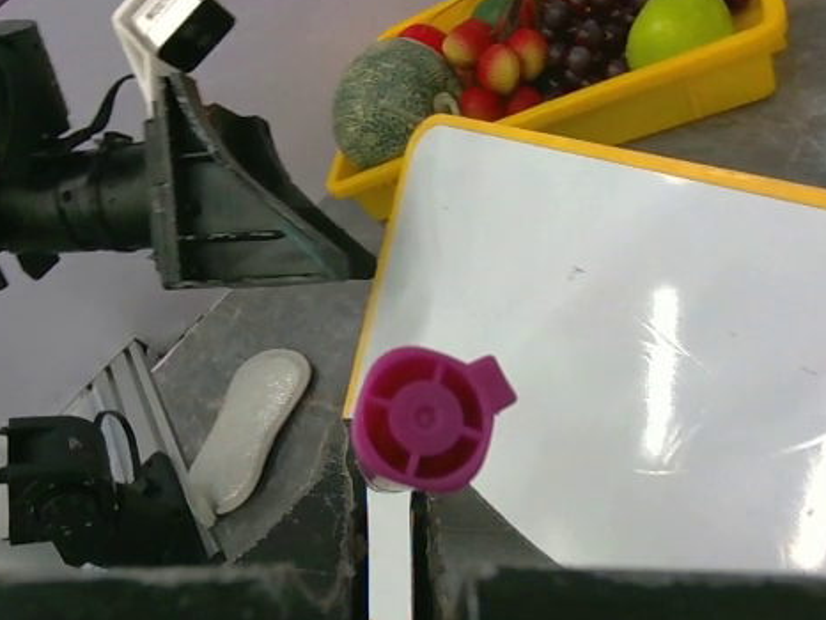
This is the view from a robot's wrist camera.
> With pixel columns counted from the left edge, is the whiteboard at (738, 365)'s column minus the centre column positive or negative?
positive
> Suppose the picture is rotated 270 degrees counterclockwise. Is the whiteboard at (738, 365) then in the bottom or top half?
bottom
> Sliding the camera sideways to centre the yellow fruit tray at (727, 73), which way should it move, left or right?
right
